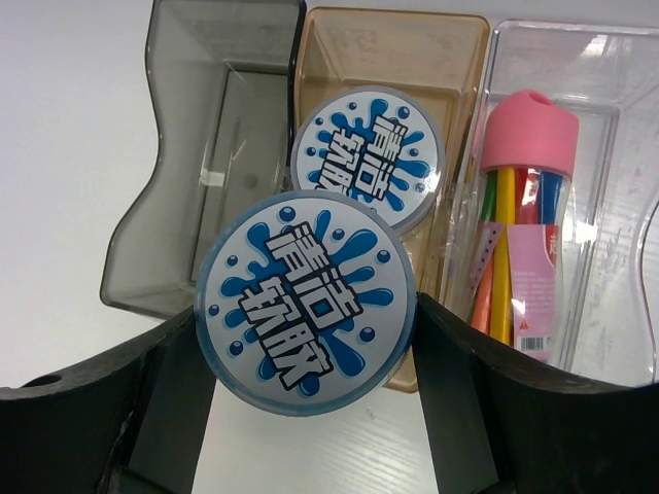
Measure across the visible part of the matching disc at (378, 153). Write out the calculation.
Real size ~ 6.2 cm
Edge pixels: (307, 122), (440, 180)
Size in pixels = sqrt((440 - 307)**2 + (180 - 122)**2) = 145 px
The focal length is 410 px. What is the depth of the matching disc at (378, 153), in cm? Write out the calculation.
Distance = focal length * real size / size in pixels = 410 * 6.2 / 145 = 17.5 cm
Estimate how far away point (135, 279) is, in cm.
21.3
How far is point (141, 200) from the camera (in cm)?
21.8
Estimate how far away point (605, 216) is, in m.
0.21
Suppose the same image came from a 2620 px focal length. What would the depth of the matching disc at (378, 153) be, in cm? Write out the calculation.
Distance = focal length * real size / size in pixels = 2620 * 6.2 / 145 = 112.0 cm
